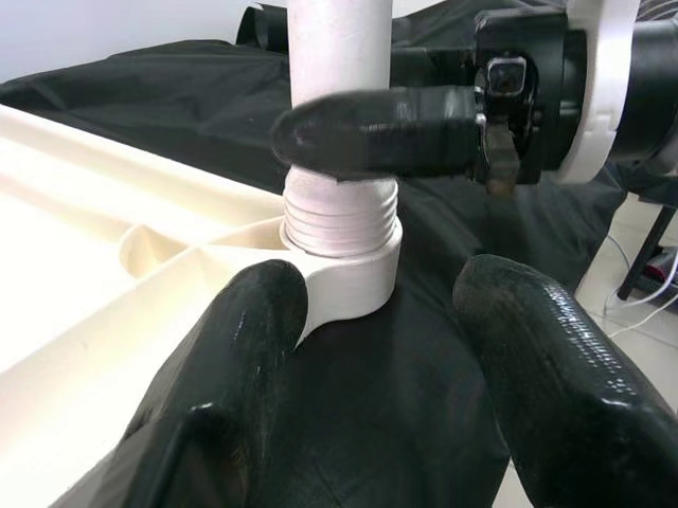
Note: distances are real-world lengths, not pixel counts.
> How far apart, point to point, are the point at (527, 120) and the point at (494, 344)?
Around 8.2 centimeters.
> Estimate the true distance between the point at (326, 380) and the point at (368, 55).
12.7 centimeters or so.
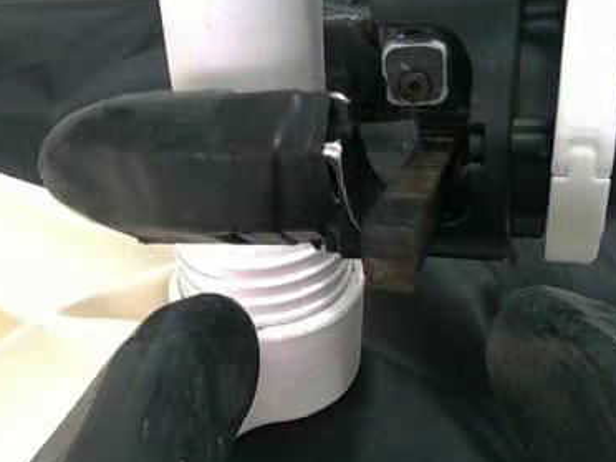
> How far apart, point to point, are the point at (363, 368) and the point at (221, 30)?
Around 12.8 centimeters.
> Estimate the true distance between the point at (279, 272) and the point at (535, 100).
7.6 centimeters or so.
